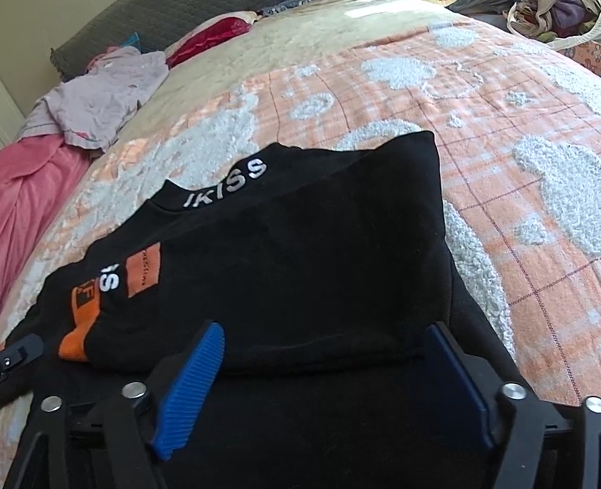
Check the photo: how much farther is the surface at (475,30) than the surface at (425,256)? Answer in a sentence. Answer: It's 261 mm farther away.
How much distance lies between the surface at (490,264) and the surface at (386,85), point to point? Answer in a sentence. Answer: I'd say 289 mm.
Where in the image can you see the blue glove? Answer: I'd need a view that shows the blue glove, and this one doesn't.
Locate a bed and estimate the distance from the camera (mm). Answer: (584,195), 156 mm
